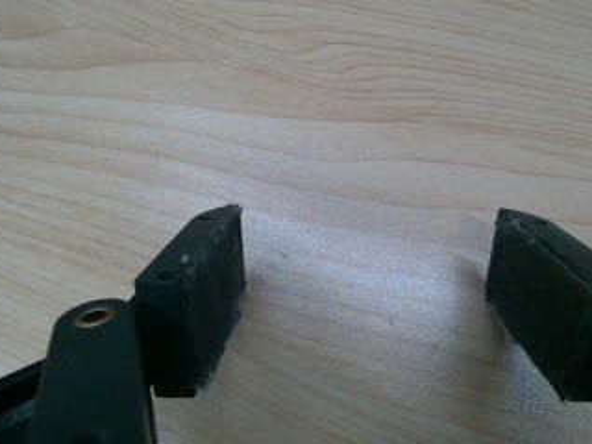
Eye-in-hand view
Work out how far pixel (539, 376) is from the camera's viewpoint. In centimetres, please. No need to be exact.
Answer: 9
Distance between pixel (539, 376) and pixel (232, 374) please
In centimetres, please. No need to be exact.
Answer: 7
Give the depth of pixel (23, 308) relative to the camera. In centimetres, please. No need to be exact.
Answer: 11
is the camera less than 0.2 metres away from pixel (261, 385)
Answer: yes
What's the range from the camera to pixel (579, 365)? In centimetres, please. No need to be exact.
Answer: 6
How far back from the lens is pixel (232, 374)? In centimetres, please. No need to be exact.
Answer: 10
